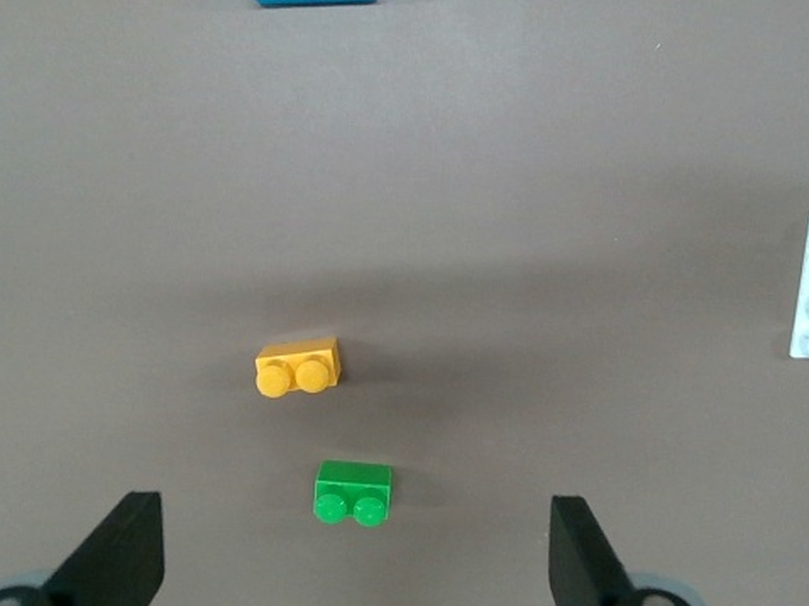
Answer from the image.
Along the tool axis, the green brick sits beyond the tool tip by three hundred sixty-four millimetres.
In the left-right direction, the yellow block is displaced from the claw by seventy-four millimetres to the left.
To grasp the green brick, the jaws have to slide left.
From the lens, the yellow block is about five hundred twenty-eight millimetres away.
